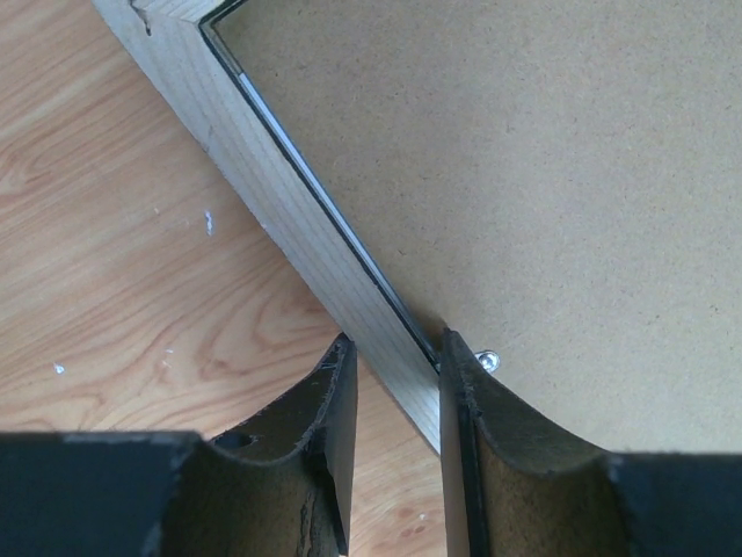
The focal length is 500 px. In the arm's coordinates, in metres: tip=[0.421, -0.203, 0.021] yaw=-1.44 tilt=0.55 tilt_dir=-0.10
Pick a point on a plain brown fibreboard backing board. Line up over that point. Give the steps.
Plain brown fibreboard backing board: pixel (599, 165)
Spot straight below the gripper: (397, 329)
Gap right in the picture ≈ 0.060 m
Gap up in the picture ≈ 0.051 m
Picture right, in the arm's axes = (cos(yaw), sin(yaw)) = (cos(-1.44), sin(-1.44)) = (0.130, -0.991)
Picture up, in the arm's axes = (-sin(yaw), cos(yaw)) = (0.991, 0.130)
Move = gap right * picture right + gap up * picture up = 0.060 * (0.130, -0.991) + 0.051 * (0.991, 0.130) = (0.058, -0.053) m
Goal = tip + move = (0.421, -0.203) + (0.058, -0.053) = (0.479, -0.256) m
Length of the move = sqrt(0.058^2 + (-0.053)^2) = 0.079 m
Lined up before moving (within 0.02 m)? 0.079 >= 0.02, so no
